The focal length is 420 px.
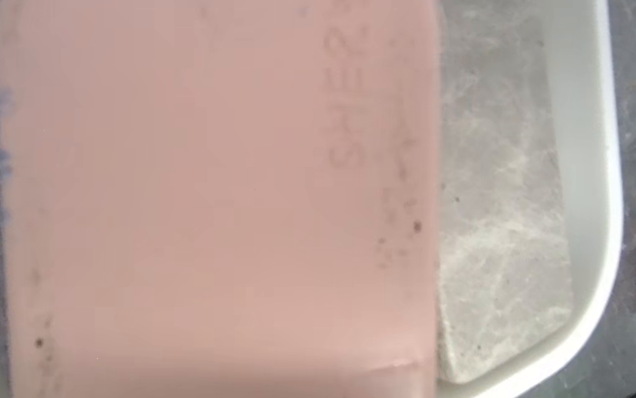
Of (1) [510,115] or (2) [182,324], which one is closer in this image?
(2) [182,324]

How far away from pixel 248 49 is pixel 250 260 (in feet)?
0.096

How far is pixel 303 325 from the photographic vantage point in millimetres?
63

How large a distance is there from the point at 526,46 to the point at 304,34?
0.116 meters

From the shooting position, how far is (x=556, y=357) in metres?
0.165

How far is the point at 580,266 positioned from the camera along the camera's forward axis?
0.183 metres

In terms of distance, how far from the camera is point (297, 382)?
6.2cm

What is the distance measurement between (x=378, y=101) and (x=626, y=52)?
322mm

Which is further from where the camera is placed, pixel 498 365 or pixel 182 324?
pixel 498 365

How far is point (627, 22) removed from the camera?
32.7 centimetres

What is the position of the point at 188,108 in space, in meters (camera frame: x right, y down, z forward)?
(-0.019, -0.012, 0.061)

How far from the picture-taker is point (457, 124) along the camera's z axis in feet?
0.460

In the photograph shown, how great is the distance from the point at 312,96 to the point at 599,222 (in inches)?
6.28

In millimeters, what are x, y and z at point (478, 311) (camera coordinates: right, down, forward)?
(49, 34, 144)

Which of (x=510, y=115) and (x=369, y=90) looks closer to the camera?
(x=369, y=90)

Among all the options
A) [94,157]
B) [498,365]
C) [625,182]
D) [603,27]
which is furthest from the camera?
[625,182]

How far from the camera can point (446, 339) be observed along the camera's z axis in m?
0.138

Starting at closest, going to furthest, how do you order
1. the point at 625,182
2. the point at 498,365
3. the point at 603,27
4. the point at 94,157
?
the point at 94,157, the point at 498,365, the point at 603,27, the point at 625,182

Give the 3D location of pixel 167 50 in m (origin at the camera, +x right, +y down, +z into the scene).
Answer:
(-0.022, -0.020, 0.060)

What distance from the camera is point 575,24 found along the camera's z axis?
0.586ft

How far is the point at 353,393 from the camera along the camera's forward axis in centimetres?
6.4

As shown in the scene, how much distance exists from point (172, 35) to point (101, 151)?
1.9 centimetres

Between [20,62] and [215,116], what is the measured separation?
0.097 ft
